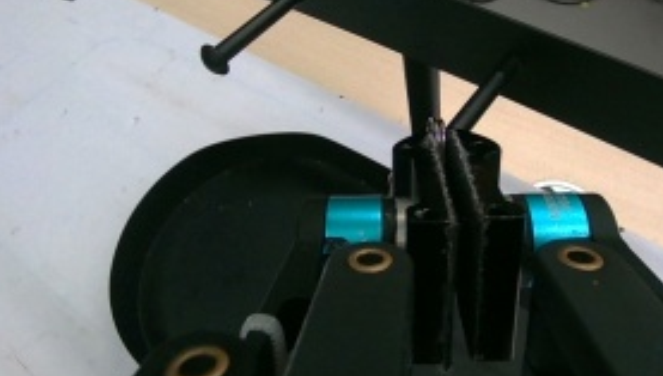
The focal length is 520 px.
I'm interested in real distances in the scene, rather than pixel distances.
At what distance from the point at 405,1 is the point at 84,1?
0.42m

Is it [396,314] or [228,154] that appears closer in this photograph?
[396,314]

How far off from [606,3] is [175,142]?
1246mm

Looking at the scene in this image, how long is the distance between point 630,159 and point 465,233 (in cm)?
29.6

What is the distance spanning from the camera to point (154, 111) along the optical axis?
0.39 meters

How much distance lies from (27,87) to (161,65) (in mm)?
105

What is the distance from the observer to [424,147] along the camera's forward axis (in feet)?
0.35

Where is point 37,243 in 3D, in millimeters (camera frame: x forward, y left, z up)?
(345, 181, -33)

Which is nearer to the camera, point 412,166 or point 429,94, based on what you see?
point 412,166

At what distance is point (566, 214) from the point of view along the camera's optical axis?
80mm

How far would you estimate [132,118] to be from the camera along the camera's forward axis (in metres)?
0.39

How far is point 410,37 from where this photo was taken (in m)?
0.14

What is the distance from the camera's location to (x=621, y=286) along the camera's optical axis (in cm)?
6.2

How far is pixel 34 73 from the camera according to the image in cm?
42.8

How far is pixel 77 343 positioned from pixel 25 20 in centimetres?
30.5

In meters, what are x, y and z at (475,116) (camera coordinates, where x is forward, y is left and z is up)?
(0.100, -0.028, 0.014)

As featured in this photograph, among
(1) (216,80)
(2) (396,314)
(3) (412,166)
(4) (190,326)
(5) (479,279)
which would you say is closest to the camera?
(2) (396,314)

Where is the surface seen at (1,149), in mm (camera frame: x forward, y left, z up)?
(392, 232, 28)

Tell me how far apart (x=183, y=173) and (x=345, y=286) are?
27.4 cm

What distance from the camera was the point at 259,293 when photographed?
30.2 centimetres

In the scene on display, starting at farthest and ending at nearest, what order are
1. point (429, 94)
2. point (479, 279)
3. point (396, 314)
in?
point (429, 94) → point (479, 279) → point (396, 314)

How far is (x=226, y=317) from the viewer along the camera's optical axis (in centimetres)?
29.7

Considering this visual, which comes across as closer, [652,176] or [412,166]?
[412,166]
